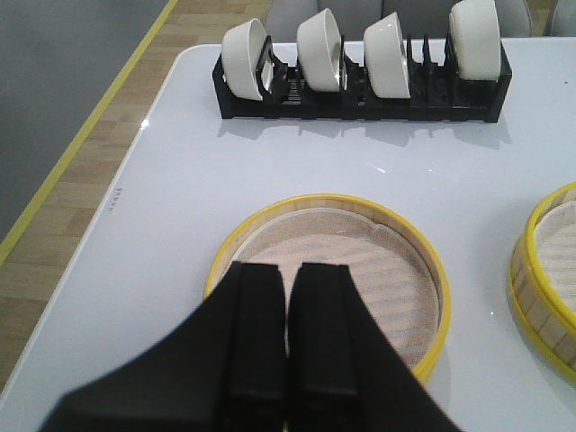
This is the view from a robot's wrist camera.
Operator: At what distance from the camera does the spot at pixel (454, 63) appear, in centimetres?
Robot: 61.7
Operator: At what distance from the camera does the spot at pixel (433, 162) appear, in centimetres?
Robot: 58.4
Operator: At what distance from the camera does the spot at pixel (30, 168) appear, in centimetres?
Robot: 171.2
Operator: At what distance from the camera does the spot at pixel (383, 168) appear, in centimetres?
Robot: 58.5
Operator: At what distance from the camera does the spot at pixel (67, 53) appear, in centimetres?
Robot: 194.9
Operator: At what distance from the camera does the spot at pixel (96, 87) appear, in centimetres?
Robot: 213.5
